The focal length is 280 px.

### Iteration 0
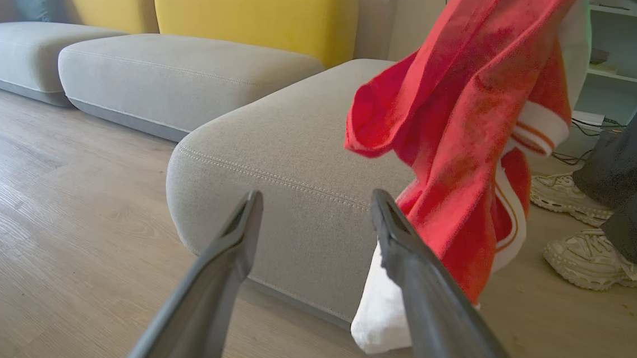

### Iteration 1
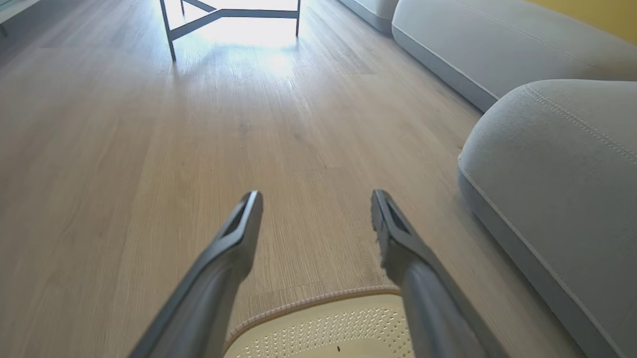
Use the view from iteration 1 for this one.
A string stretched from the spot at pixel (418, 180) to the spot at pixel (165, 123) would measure 77 cm.
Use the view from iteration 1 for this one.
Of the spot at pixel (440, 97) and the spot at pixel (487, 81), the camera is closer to the spot at pixel (487, 81).
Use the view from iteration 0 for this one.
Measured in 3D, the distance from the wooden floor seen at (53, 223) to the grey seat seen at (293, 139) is 77 cm.
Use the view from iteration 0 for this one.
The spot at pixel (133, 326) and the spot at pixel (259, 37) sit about 119 cm from each other.
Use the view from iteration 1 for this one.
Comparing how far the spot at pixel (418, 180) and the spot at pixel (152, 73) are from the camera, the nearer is the spot at pixel (418, 180).
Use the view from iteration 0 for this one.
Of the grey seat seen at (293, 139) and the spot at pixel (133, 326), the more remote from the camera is the spot at pixel (133, 326).
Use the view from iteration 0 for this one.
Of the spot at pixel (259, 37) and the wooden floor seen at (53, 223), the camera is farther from the spot at pixel (259, 37).
